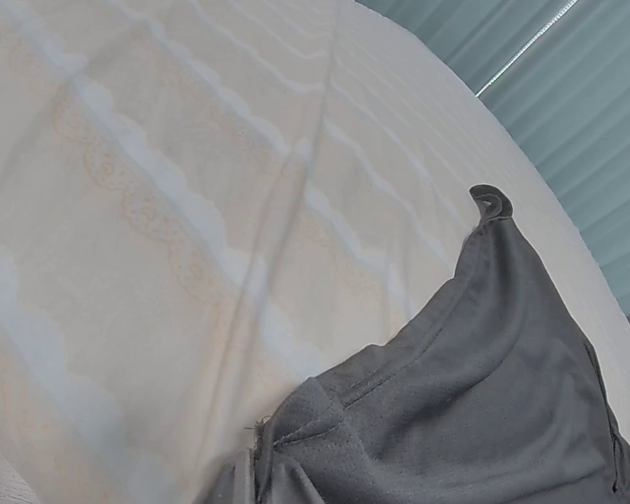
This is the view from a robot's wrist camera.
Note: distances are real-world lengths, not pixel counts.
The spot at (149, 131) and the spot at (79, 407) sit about 11.9 centimetres from each other.
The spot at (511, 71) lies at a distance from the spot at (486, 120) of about 69.5 centimetres.
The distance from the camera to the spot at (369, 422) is 11.8 centimetres.
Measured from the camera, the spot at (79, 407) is 7.3 centimetres away.
